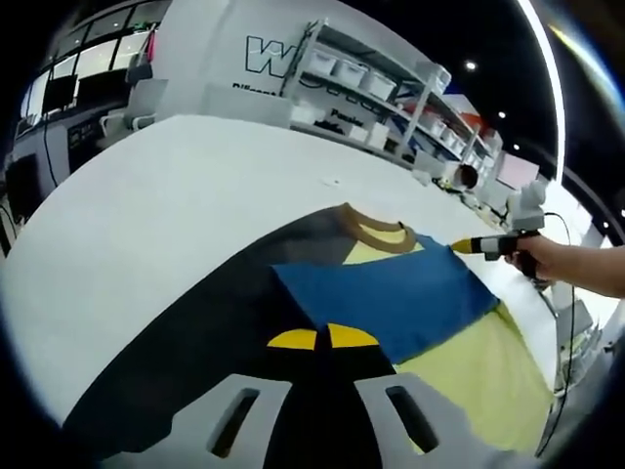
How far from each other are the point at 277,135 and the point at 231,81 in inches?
76.27

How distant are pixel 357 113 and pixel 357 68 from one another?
36.10 inches

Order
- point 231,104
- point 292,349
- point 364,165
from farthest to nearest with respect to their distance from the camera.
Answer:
point 231,104 → point 364,165 → point 292,349

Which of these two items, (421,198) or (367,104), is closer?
(421,198)

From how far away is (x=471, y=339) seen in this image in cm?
15.2

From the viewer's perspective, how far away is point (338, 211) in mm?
240

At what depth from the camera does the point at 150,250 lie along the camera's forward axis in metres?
0.125

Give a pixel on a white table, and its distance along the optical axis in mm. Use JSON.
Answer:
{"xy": [167, 196], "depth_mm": 184}

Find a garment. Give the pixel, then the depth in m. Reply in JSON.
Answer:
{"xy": [410, 303], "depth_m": 0.169}

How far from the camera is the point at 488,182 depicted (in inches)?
136.13

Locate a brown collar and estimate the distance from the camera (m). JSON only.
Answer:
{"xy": [376, 234], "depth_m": 0.259}

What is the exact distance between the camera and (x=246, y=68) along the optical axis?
1.685 m

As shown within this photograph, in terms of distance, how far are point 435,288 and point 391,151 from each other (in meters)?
2.683

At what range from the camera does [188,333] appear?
0.294ft

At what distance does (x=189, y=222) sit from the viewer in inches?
6.62

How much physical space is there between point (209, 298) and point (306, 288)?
65mm

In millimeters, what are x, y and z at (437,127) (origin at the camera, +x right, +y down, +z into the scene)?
(1754, -1541, 2341)

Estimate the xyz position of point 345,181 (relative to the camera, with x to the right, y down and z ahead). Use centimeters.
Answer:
(5.9, -11.1, 42.5)

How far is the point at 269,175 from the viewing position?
12.48 inches

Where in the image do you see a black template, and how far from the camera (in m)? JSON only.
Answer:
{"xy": [216, 333], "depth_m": 0.097}

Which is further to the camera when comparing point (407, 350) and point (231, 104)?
point (231, 104)
